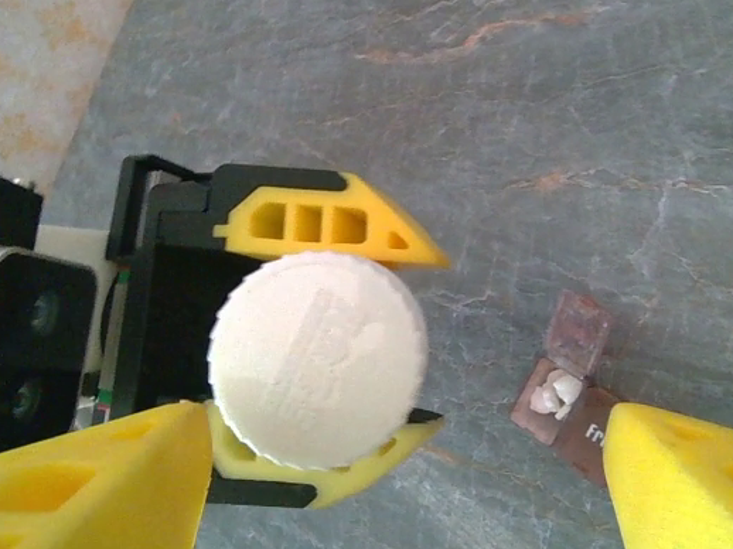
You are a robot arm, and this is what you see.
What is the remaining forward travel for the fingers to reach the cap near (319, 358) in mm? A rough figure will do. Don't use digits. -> Thirteen millimetres
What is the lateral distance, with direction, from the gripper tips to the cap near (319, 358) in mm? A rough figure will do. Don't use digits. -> Left: seventeen millimetres
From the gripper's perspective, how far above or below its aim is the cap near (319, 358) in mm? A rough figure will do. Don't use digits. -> Up: five millimetres
